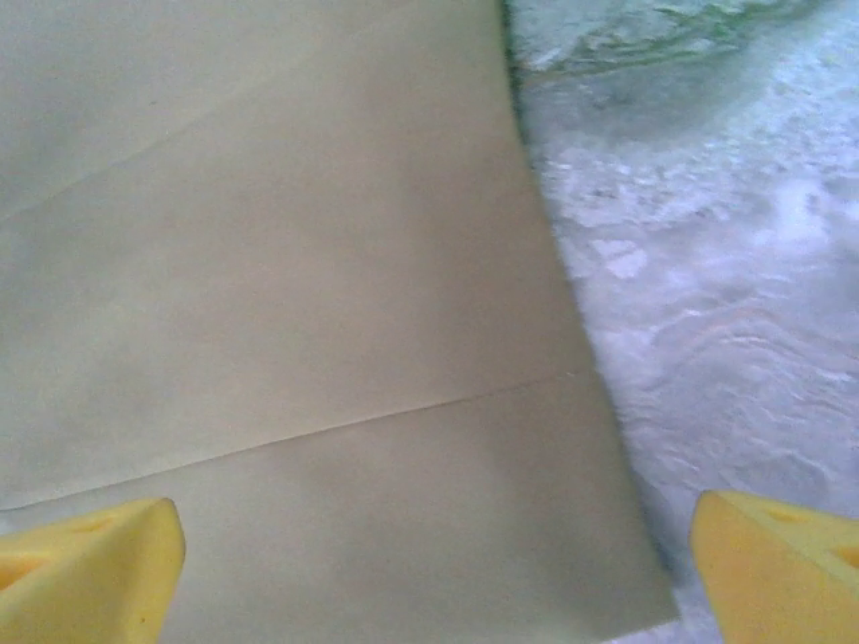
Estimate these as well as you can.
wrist cam: the crinkled table cover located at 724,336 above or below the jaws' center line, how far
[cm]
Answer:
0.7cm up
Relative to my fingertips, how far to the side is the crinkled table cover located at 724,336? [cm]
Answer:
8.0cm to the right
Could you tell me how far to the left or right the olive skirt located at 295,336 is from the fingers? [cm]
Answer:
5.4cm to the left
How much reach is still needed along the approach axis to get level with the olive skirt located at 295,336? [cm]
Answer:
11.6cm
Tell me the distance between the camera and the crinkled table cover located at 724,336. [cm]
Answer:
14.4cm
